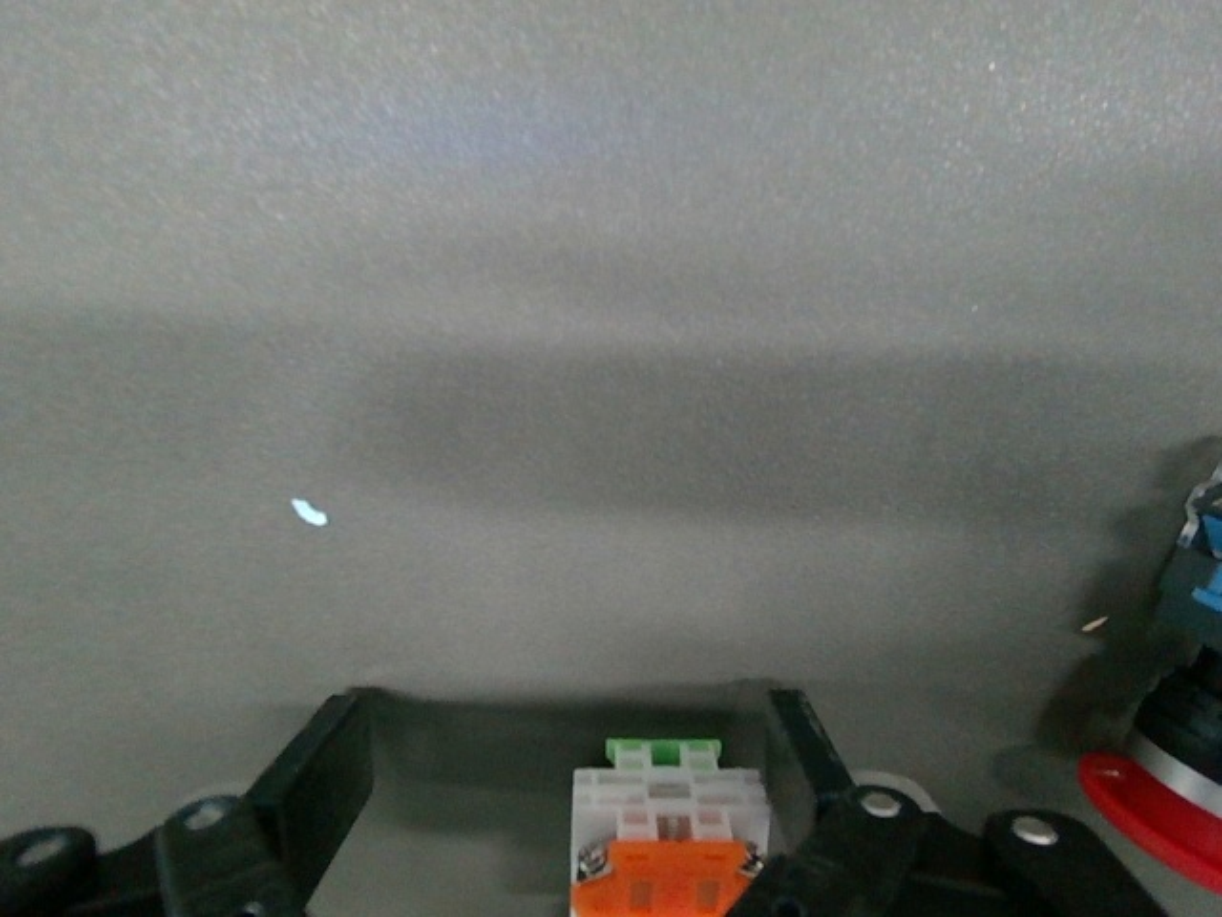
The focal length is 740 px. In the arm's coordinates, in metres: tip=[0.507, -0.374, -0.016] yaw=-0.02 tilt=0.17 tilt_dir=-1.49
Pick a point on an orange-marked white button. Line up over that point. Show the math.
Orange-marked white button: at (663, 864)
Spot straight below the gripper: (570, 746)
Error right in the picture ≈ 0.018 m
Error up in the picture ≈ 0.001 m
Picture right, in the arm's axes = (cos(yaw), sin(yaw)) = (cos(-0.02), sin(-0.02)) = (1.000, -0.020)
Picture up, in the arm's axes = (-sin(yaw), cos(yaw)) = (0.020, 1.000)
Move = error right × picture right + error up × picture up = 0.018 × (1.000, -0.020) + 0.001 × (0.020, 1.000) = (0.018, 0.001) m
Target = tip + move = (0.507, -0.374) + (0.018, 0.001) = (0.525, -0.373) m
Distance to move = √(0.018² + 0.001²) = 0.018 m
Lined up to begin with (within 0.02 m)? 0.018 < 0.02, so yes
